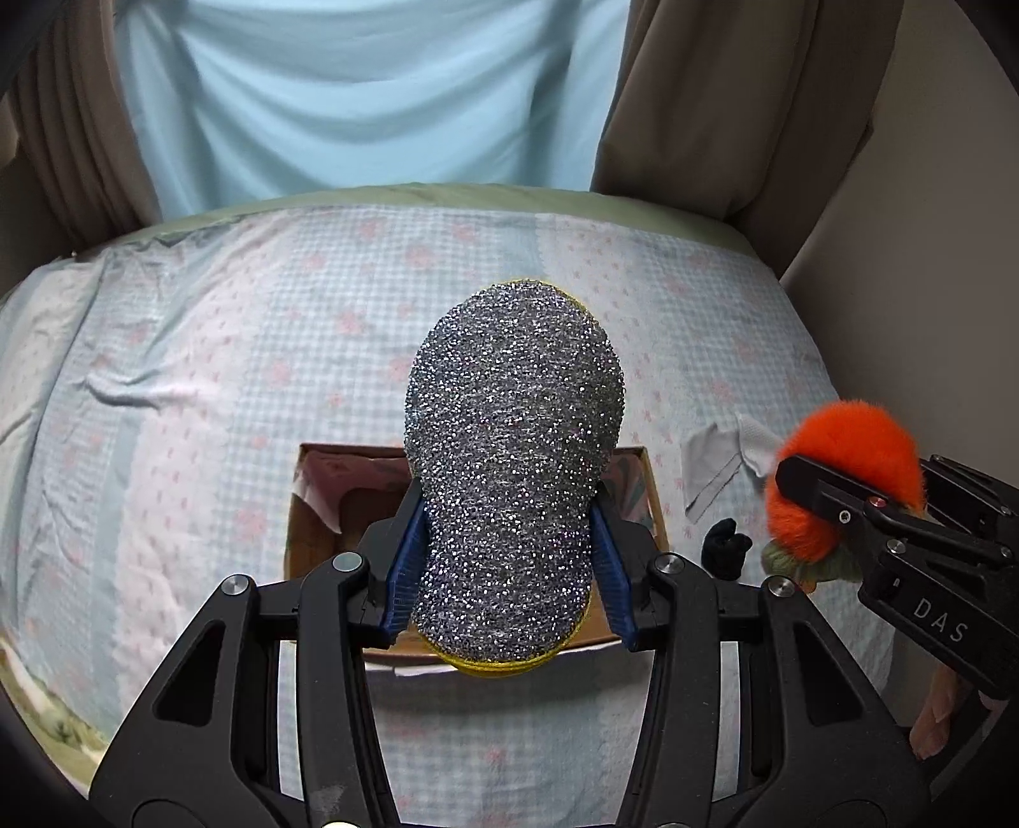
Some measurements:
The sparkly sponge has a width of 0.05 m.
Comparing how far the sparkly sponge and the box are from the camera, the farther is the box.
